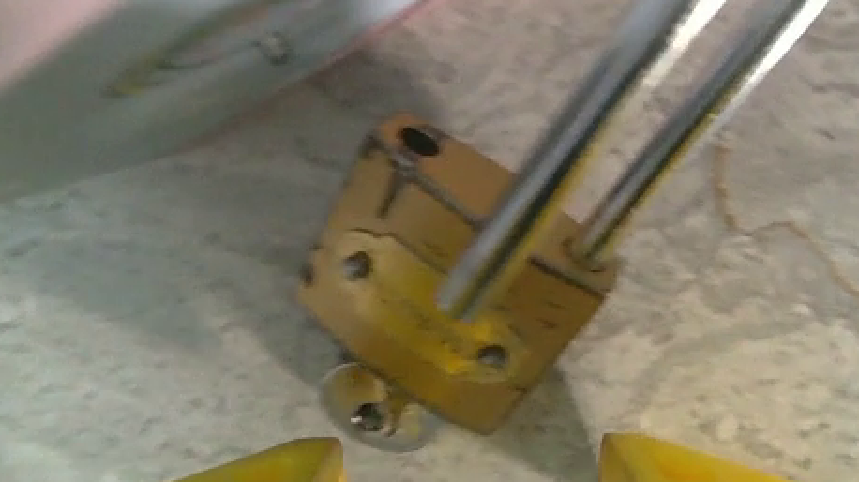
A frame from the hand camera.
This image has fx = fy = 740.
How should the gripper move sideways to get away from the key at (370, 407): to the left or to the right?
Answer:
Right.
To get to the padlock at (452, 289), what vertical direction in the photo does the key at (370, 407) need to move in?
Answer:
Up.
